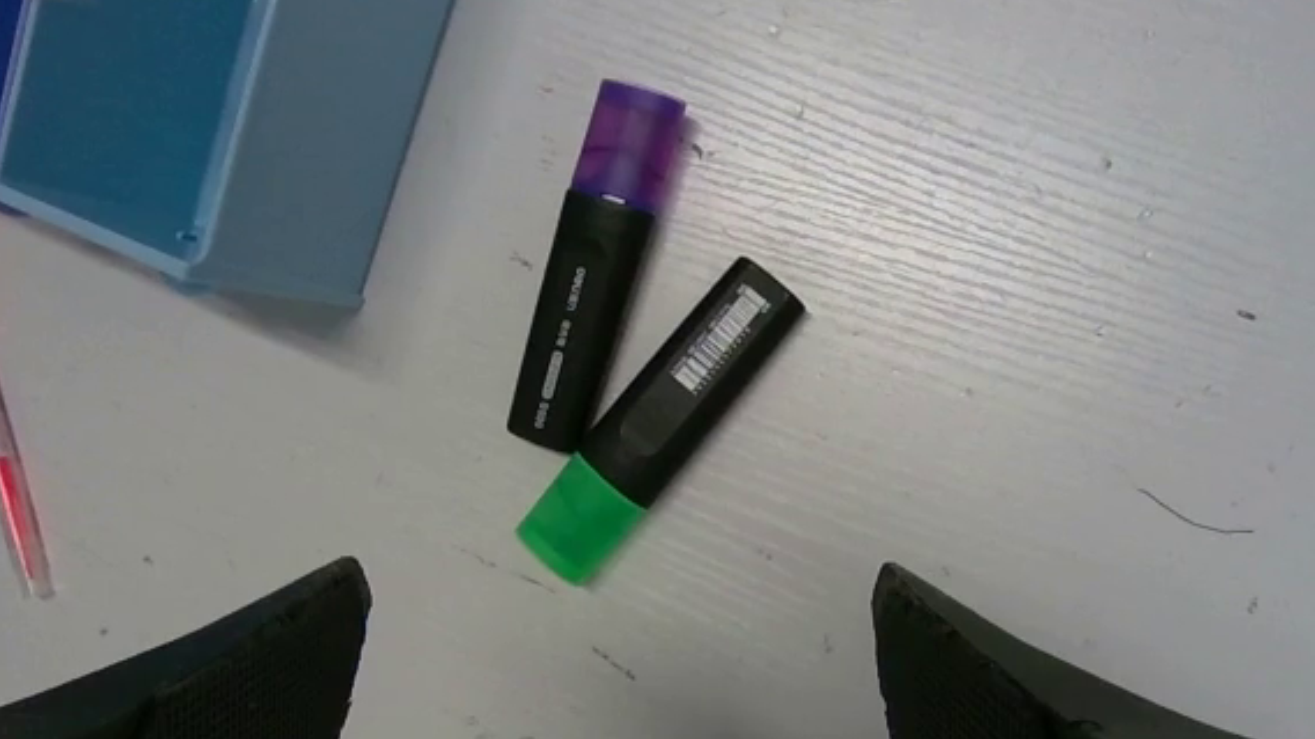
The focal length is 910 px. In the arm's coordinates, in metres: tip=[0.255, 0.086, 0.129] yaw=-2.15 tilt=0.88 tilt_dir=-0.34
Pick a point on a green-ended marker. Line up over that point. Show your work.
Green-ended marker: pixel (647, 436)
Going straight down, the gripper lands at: (746, 522)
Error right in the picture ≈ -0.025 m
Error up in the picture ≈ 0.024 m
Picture right, in the arm's axes = (cos(yaw), sin(yaw)) = (cos(-2.15), sin(-2.15)) = (-0.547, -0.837)
Picture up, in the arm's axes = (-sin(yaw), cos(yaw)) = (0.837, -0.547)
Move = error right × picture right + error up × picture up = -0.025 × (-0.547, -0.837) + 0.024 × (0.837, -0.547) = (0.034, 0.008) m
New position = tip + move = (0.255, 0.086) + (0.034, 0.008) = (0.289, 0.094) m
Length of the move = √(0.034² + 0.008²) = 0.035 m
Lined up to begin with (within 0.02 m)? 0.035 ≥ 0.02, so no
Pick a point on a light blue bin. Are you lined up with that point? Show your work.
Light blue bin: pixel (170, 47)
Going straight down, the gripper lands at: (746, 522)
Error right in the picture ≈ -0.173 m
Error up in the picture ≈ 0.142 m
Picture right, in the arm's axes = (cos(yaw), sin(yaw)) = (cos(-2.15), sin(-2.15)) = (-0.547, -0.837)
Picture up, in the arm's axes = (-sin(yaw), cos(yaw)) = (0.837, -0.547)
Move = error right × picture right + error up × picture up = -0.173 × (-0.547, -0.837) + 0.142 × (0.837, -0.547) = (0.213, 0.067) m
New position = tip + move = (0.255, 0.086) + (0.213, 0.067) = (0.468, 0.153) m
Length of the move = √(0.213² + 0.067²) = 0.223 m
Lined up (within 0.02 m)? 0.223 ≥ 0.02, so no
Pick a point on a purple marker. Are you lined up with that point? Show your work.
Purple marker: pixel (621, 181)
Going straight down, the gripper lands at: (746, 522)
Error right in the picture ≈ -0.032 m
Error up in the picture ≈ 0.095 m
Picture right, in the arm's axes = (cos(yaw), sin(yaw)) = (cos(-2.15), sin(-2.15)) = (-0.547, -0.837)
Picture up, in the arm's axes = (-sin(yaw), cos(yaw)) = (0.837, -0.547)
Move = error right × picture right + error up × picture up = -0.032 × (-0.547, -0.837) + 0.095 × (0.837, -0.547) = (0.097, -0.025) m
New position = tip + move = (0.255, 0.086) + (0.097, -0.025) = (0.352, 0.061) m
Length of the move = √(0.097² + (-0.025)²) = 0.100 m
Lined up (within 0.02 m)? 0.100 ≥ 0.02, so no
